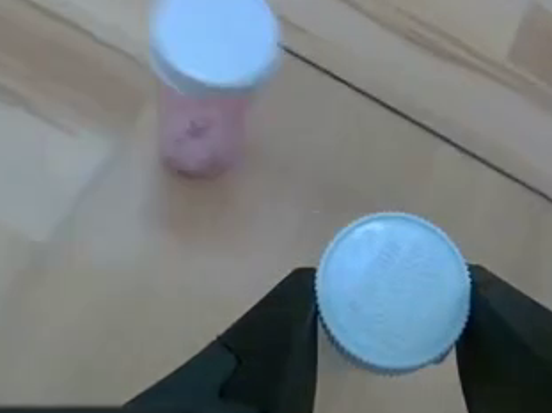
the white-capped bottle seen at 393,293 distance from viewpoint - 9.4 cm
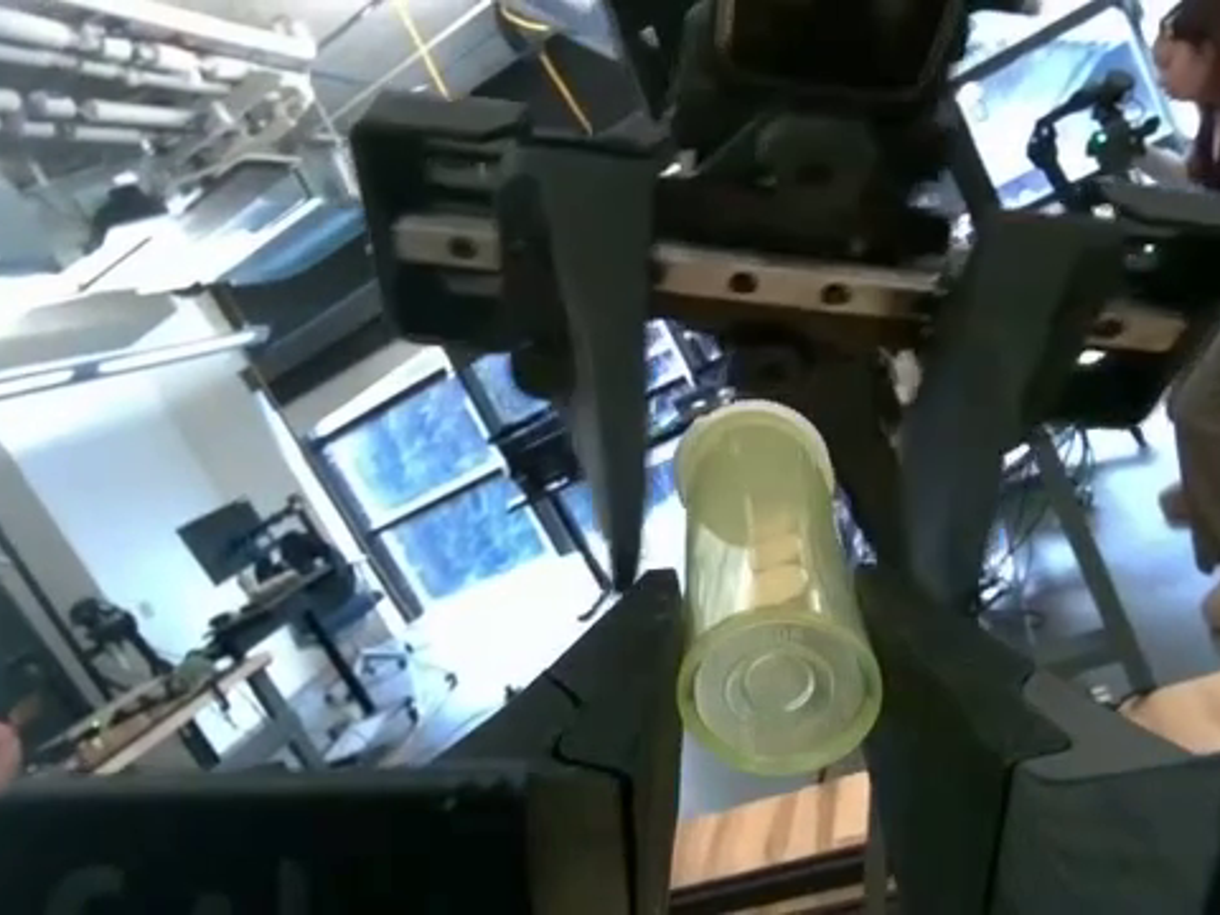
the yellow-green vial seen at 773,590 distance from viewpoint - 9.3 cm
